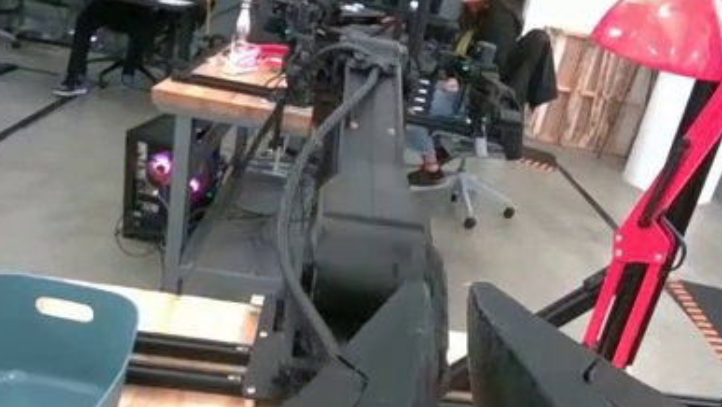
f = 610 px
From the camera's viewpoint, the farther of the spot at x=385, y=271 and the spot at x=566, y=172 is the spot at x=566, y=172.
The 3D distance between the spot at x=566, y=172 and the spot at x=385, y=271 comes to 3.94 m.
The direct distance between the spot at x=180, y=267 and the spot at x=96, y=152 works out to 1.55 m.
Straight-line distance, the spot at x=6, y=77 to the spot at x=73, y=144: 1.28 m.
